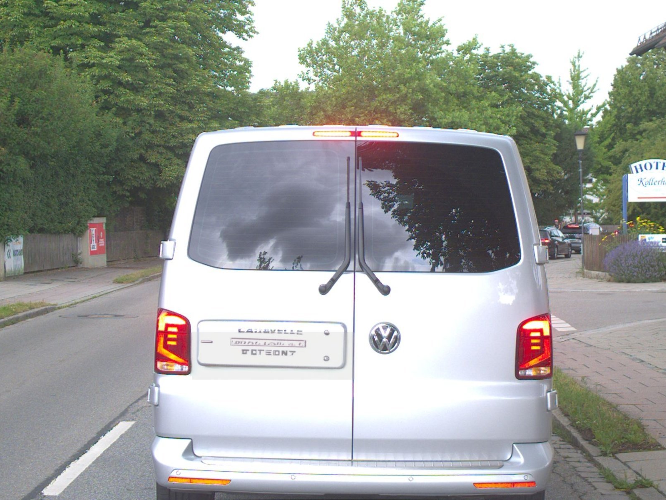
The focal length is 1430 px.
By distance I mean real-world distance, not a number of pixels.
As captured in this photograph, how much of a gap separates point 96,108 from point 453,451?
115 feet

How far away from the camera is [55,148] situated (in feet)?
113

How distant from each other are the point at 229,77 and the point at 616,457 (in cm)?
4678

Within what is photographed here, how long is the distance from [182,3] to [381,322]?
41.6 m

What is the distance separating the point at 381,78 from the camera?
3138 inches

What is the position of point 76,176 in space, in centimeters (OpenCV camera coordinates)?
(-728, -207, 4045)

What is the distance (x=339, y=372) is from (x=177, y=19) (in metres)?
43.1

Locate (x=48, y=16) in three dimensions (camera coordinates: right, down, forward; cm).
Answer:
(-921, -748, 4608)

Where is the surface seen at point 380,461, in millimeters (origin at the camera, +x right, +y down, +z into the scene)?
(200, 886, 6024)

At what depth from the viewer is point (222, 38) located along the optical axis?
49341 millimetres

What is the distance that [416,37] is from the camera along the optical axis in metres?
79.0

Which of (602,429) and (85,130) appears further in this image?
(85,130)

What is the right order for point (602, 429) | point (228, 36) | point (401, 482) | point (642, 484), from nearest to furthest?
1. point (401, 482)
2. point (642, 484)
3. point (602, 429)
4. point (228, 36)

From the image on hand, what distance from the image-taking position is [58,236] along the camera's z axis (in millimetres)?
39666

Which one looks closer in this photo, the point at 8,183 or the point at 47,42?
the point at 8,183

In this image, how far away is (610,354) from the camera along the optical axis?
15.6m

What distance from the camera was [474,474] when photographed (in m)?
6.08

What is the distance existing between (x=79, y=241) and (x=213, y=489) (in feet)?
121

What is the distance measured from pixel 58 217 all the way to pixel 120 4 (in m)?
10.1

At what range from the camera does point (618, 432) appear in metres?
9.90

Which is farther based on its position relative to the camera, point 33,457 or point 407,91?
point 407,91

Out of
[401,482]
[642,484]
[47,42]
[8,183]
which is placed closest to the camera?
[401,482]

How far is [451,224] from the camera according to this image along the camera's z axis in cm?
620
